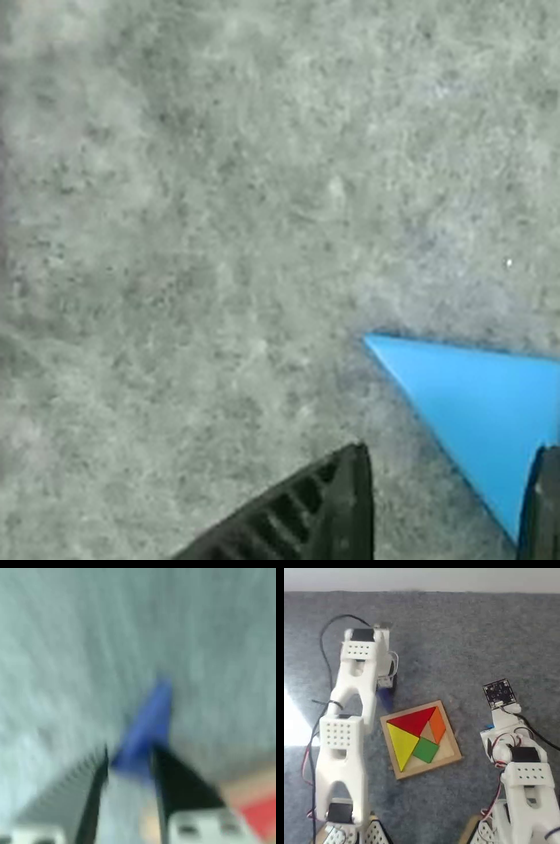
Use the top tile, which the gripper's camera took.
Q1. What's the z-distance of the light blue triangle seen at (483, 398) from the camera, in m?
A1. 0.145 metres

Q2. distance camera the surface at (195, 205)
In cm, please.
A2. 15.9 centimetres

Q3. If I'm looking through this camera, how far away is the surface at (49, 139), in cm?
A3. 16.1 centimetres

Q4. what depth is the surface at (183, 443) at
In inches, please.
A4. 6.0 inches

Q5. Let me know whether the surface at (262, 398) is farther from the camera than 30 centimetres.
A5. No

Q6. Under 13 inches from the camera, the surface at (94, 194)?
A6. Yes

